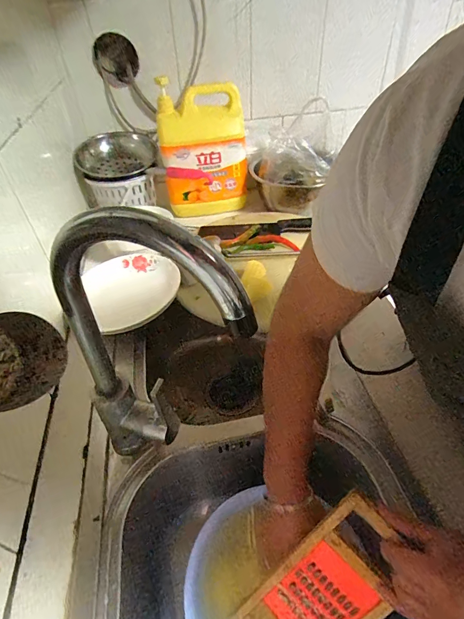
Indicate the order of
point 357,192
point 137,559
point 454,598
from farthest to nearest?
point 137,559, point 454,598, point 357,192

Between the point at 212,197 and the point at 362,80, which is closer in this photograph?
the point at 212,197

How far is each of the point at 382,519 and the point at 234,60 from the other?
1031mm

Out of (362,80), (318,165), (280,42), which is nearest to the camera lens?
(318,165)

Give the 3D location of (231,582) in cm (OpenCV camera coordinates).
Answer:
(-0.1, 34.4, 44.7)

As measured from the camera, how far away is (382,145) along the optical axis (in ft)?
0.73

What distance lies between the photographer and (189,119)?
0.72 metres

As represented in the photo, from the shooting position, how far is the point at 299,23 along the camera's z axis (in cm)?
82.6

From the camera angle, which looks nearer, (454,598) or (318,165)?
(454,598)

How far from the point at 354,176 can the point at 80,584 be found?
0.45 meters

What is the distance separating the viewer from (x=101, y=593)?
35.4 cm

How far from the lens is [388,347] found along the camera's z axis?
0.53 meters

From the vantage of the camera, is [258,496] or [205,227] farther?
[205,227]

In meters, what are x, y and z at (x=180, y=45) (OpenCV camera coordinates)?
(-0.125, -0.642, 0.862)

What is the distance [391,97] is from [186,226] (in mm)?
591

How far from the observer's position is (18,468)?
0.39m

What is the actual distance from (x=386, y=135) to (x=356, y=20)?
0.88m

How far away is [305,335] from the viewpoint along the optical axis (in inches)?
15.40

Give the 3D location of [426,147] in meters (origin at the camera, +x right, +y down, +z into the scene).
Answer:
(0.109, -0.091, 0.199)

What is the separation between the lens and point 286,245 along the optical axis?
0.68 m

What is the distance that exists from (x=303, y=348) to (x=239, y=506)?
0.26m

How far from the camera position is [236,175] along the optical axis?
77.9 cm

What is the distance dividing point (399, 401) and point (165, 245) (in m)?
0.39
